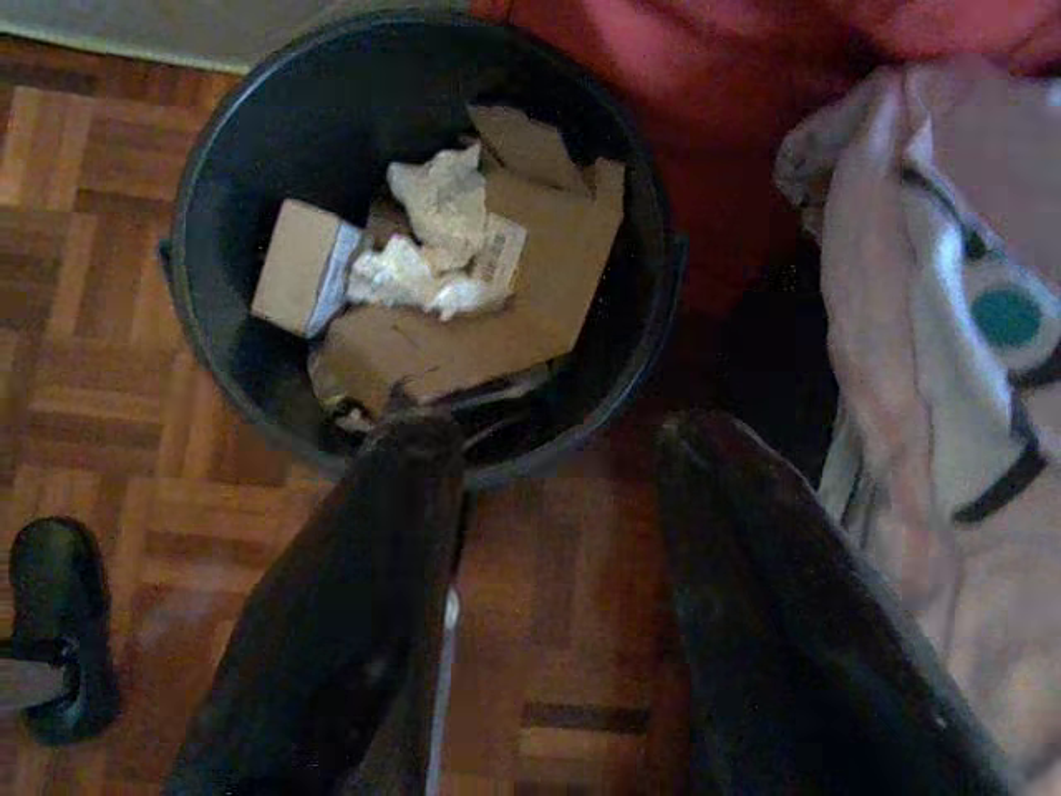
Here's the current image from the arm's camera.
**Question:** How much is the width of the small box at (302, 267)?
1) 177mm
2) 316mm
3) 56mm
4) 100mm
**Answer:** 3)

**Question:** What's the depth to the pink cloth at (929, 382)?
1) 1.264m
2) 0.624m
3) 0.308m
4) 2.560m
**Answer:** 3)

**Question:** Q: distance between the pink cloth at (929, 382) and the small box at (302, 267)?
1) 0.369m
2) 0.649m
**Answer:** 1)

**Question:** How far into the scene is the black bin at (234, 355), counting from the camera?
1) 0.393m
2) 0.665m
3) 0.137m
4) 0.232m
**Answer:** 1)

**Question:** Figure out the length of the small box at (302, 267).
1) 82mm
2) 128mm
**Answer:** 1)

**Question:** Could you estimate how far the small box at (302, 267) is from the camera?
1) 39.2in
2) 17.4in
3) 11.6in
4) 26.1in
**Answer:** 2)

